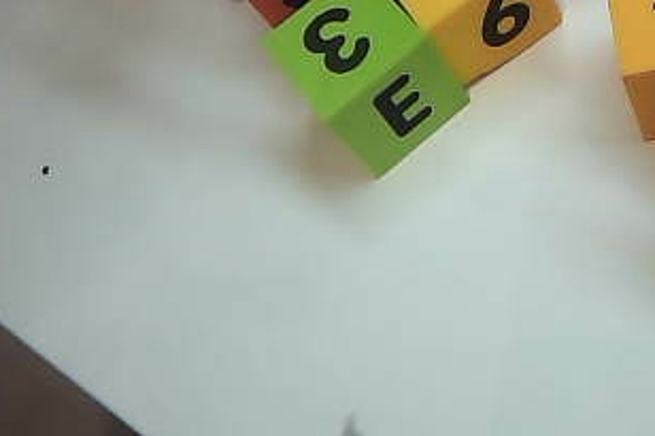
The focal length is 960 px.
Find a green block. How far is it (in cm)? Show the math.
Position in the image: (371, 71)
Edge pixels: (317, 109), (418, 28)
Apparent span = sqrt((418 - 317)**2 + (109 - 28)**2) = 129 px
Physical span ~ 4.7 cm
Distance from the camera = focal length * physical span / apparent span = 960 * 4.7 / 129 = 35.0 cm
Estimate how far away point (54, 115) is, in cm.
46.2
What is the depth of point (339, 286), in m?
0.371
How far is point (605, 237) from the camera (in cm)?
34.6
